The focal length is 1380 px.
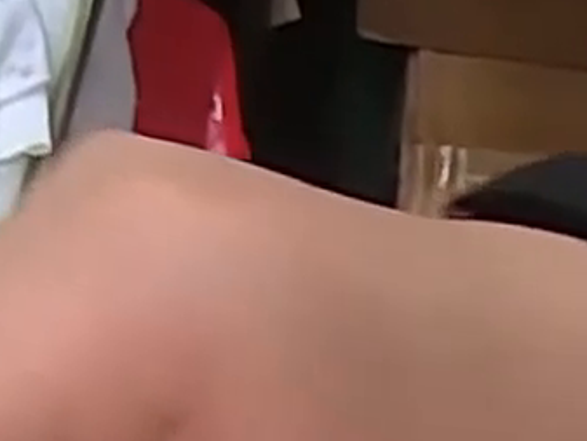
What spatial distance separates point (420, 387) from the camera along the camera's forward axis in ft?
0.472

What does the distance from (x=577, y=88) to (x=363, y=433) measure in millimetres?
755

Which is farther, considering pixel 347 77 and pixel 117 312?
pixel 347 77

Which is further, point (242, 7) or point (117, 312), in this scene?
point (242, 7)

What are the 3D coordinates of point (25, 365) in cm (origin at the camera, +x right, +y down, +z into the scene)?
(-2.5, 1.3, 12.7)

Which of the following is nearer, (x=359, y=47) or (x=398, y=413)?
(x=398, y=413)

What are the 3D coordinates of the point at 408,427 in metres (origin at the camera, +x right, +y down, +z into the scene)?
(0.012, 0.021, 0.144)

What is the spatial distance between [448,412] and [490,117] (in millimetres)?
735

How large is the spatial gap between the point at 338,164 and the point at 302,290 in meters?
0.779

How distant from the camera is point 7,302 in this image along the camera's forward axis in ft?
0.414

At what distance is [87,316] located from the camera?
0.128 m

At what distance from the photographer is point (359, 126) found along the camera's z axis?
0.896 m

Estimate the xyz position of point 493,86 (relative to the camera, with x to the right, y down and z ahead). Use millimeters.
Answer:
(126, -84, 868)

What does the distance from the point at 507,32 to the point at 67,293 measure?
748mm

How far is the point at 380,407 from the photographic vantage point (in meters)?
0.141

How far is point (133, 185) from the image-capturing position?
0.448ft

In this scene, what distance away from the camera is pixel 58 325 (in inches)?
5.00

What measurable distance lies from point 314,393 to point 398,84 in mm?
760

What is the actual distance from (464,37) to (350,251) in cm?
73.0

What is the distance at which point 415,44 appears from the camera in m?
0.866

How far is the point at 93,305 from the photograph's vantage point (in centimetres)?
12.8
